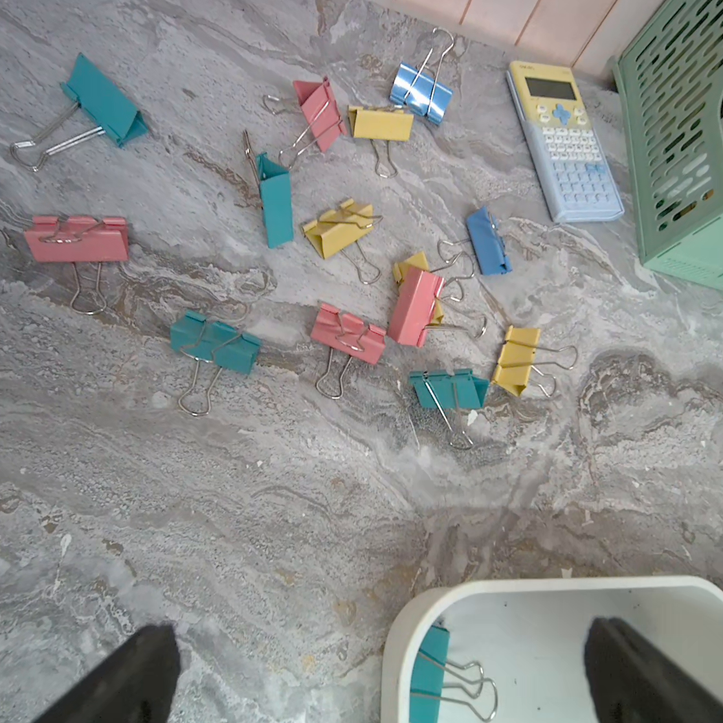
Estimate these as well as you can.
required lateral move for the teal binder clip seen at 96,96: Left.
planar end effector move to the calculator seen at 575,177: Right: 182 millimetres; up: 71 millimetres.
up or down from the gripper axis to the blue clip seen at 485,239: Up.
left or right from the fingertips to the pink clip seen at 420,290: Right.
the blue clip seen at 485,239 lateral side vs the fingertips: Right.
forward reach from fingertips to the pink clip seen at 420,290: 240 millimetres.
